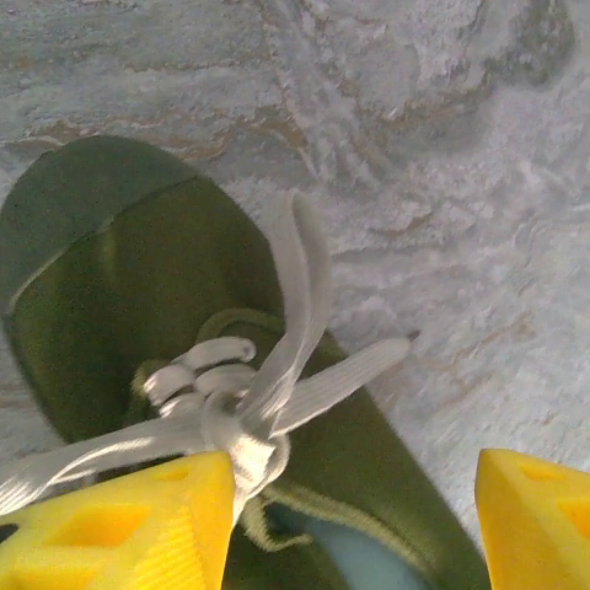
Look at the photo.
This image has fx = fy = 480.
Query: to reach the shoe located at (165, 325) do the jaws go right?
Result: Nope
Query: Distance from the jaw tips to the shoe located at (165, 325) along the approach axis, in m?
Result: 0.076 m
